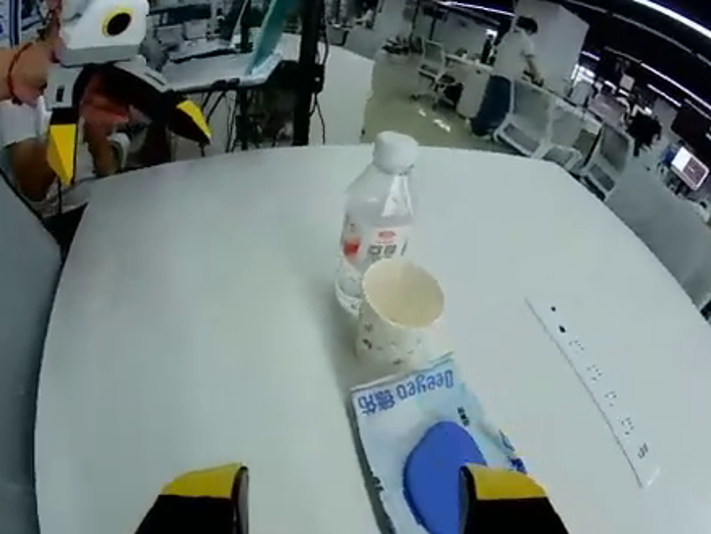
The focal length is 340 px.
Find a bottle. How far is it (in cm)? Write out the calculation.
Location: (380, 208)
Opposite edges: (344, 219), (409, 227)
Size in pixels = √((409 − 344)² + (227 − 219)²) = 65 px
True size ≈ 5.3 cm
Distance from the camera = focal length × true size / size in pixels = 340 × 5.3 / 65 = 27.7 cm
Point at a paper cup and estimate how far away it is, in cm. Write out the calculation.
Location: (401, 309)
Opposite edges: (359, 314), (442, 314)
Size in pixels = 442 − 359 = 83 px
True size ≈ 6.5 cm
Distance from the camera = focal length × true size / size in pixels = 340 × 6.5 / 83 = 26.6 cm
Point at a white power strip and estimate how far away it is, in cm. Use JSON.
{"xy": [614, 408], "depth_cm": 30.5}
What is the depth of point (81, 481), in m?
0.19
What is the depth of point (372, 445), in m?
0.25
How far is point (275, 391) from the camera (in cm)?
28.0
